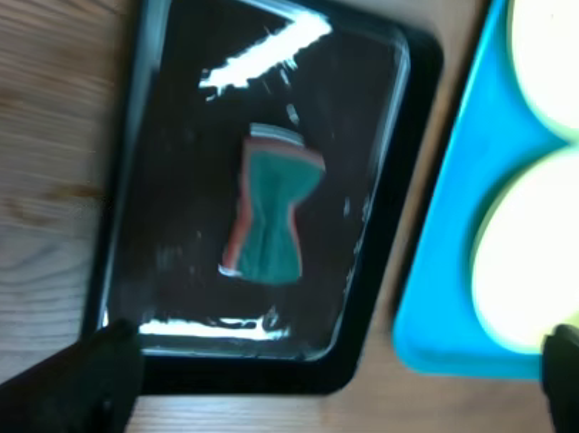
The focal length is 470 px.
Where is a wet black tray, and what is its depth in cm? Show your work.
Location: (261, 57)
Endpoints: (118, 158), (393, 235)
Span in the image = √((393 − 118)² + (235 − 158)²) = 286 px
Actual span ≈ 19.4 cm
Distance = focal length × actual span / span in the image = 470 × 19.4 / 286 = 31.9 cm
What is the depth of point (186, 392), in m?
0.317
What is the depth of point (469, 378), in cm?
43.5
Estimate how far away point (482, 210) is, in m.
0.386
